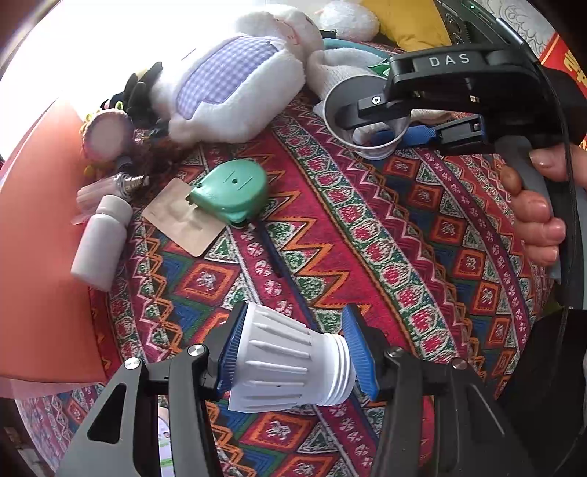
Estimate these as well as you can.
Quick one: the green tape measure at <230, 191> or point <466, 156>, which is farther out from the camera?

It's point <466, 156>.

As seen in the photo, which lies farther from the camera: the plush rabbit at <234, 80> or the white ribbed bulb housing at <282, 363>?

I think the plush rabbit.

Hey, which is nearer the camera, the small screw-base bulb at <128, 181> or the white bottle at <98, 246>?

The white bottle is closer to the camera.

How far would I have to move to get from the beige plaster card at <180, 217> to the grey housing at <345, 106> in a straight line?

Looks like 16.1 cm.

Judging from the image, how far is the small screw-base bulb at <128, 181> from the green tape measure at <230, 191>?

~11.5 cm

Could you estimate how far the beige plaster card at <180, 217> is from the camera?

It's about 17.5 cm away.

